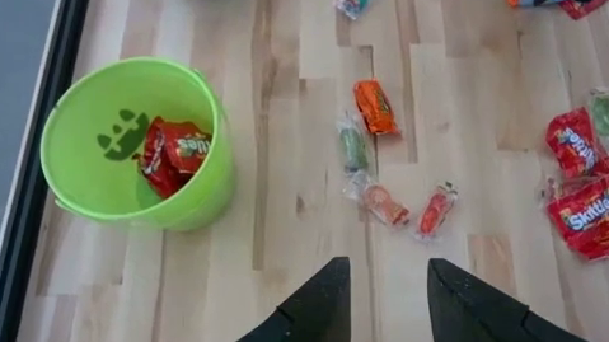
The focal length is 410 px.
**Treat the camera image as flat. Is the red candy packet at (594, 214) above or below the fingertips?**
Above.

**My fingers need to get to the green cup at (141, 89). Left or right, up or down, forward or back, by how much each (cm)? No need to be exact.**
Left by 21 cm, up by 2 cm and forward by 30 cm.

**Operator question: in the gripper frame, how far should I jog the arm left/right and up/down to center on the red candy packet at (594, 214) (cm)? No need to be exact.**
Right by 23 cm and down by 10 cm.

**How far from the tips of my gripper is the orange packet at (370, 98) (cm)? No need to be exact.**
37 cm.

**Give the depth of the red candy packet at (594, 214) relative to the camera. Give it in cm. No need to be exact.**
41 cm.

